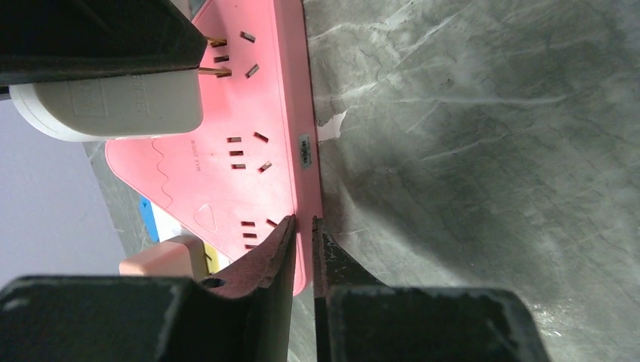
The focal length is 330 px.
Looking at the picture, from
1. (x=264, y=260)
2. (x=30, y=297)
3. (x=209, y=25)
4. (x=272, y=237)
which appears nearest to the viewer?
(x=30, y=297)

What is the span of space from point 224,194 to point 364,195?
2.71 inches

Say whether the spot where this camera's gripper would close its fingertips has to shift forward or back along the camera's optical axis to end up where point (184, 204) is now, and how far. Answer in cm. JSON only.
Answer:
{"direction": "forward", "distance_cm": 2.3}

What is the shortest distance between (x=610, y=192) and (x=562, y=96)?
30 millimetres

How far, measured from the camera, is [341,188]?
16.5 cm

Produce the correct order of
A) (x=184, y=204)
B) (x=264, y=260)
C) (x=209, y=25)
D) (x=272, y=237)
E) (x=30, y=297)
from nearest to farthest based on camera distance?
(x=30, y=297) < (x=264, y=260) < (x=272, y=237) < (x=209, y=25) < (x=184, y=204)

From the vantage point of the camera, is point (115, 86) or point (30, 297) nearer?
point (30, 297)

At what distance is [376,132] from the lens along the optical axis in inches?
5.56

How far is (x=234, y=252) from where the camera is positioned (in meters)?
0.169

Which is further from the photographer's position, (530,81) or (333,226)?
(333,226)

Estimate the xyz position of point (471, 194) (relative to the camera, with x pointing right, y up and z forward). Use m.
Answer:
(0.056, -0.004, 0.119)

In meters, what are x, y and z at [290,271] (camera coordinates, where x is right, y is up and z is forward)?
(-0.010, -0.029, 0.108)

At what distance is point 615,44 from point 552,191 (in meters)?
0.042

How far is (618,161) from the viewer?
8.8 cm

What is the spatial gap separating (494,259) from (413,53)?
82 mm

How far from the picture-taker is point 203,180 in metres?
0.164

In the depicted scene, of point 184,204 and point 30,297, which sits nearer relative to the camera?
point 30,297

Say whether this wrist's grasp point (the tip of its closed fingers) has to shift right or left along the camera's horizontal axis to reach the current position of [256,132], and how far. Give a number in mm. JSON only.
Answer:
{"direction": "left", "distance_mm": 22}

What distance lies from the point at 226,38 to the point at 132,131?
60 mm

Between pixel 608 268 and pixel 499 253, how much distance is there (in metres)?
0.030

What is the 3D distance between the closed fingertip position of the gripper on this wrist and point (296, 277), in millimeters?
27

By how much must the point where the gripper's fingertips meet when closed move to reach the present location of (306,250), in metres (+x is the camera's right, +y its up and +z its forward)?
(0.000, -0.014, 0.004)

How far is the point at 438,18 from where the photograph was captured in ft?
0.366

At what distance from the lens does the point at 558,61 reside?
92 mm

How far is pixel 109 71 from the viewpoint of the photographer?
0.091 metres

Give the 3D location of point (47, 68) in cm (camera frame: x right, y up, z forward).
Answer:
(-6.4, 2.7, 7.7)

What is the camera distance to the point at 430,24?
0.114 meters
